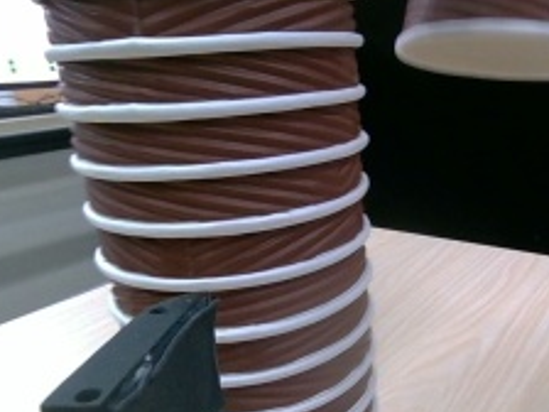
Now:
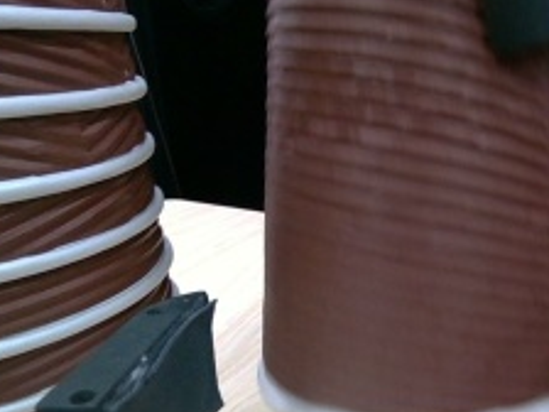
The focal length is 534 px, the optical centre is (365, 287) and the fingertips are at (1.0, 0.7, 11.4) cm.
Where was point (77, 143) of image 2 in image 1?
[306, 191]
